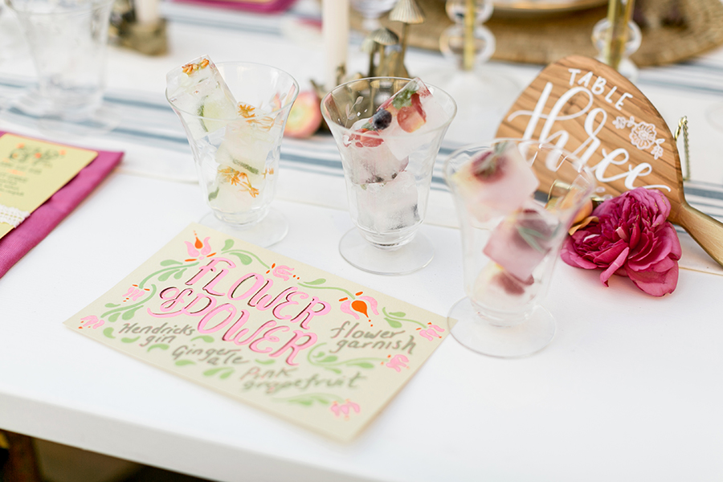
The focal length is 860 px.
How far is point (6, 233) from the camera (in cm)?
55.6
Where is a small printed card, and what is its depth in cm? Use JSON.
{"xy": [264, 330], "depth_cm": 49.6}
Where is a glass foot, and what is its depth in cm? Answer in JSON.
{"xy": [500, 335], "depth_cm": 50.1}
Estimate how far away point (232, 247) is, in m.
0.561
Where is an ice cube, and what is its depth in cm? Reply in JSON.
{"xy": [495, 181], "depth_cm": 44.4}
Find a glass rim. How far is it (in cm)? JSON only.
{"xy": [537, 142], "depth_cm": 49.1}
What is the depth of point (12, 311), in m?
0.509
